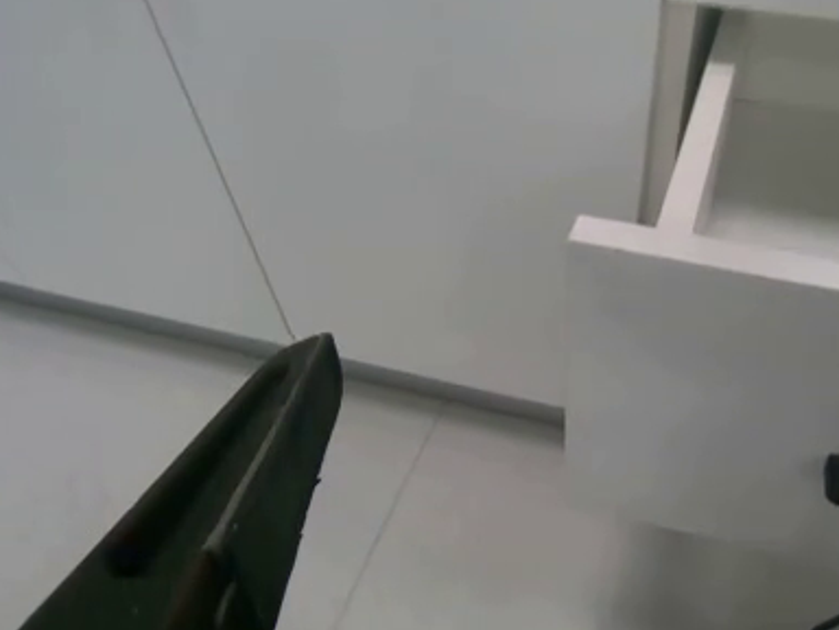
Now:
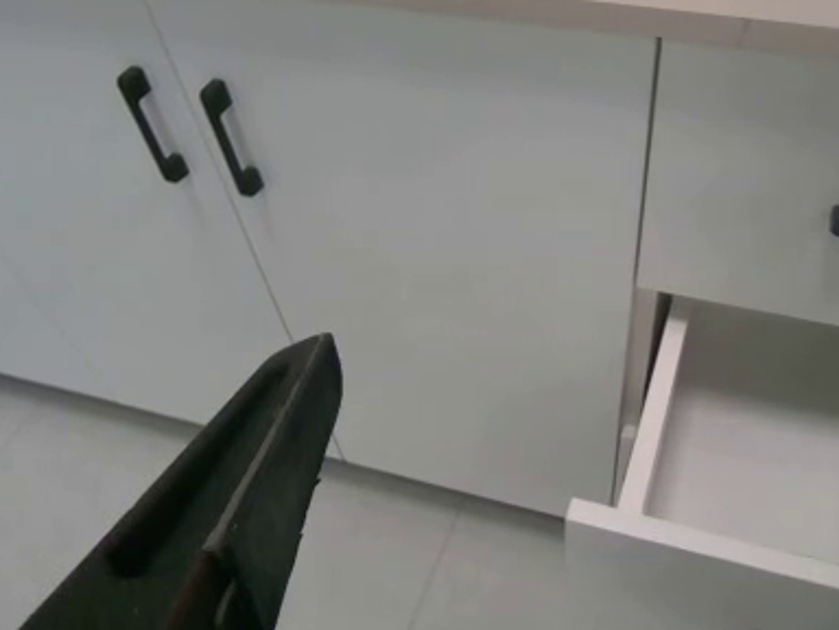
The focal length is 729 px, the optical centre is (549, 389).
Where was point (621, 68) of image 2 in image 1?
out of view
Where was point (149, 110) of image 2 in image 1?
out of view
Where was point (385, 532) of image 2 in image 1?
[350, 439]
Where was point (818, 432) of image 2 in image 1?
out of view
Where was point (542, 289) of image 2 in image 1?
[533, 19]
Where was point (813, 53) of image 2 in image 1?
out of view
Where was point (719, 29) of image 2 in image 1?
out of view
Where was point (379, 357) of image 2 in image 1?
[324, 169]
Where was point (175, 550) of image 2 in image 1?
on the gripper
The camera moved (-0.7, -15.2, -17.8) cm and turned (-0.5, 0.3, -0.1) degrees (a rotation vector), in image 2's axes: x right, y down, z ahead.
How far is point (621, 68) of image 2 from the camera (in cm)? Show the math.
Match in image 1: out of view, so can't triangulate
Depth ≈ 46.6 cm
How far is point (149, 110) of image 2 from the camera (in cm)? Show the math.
Match in image 1: out of view, so can't triangulate
Depth ≈ 59.7 cm
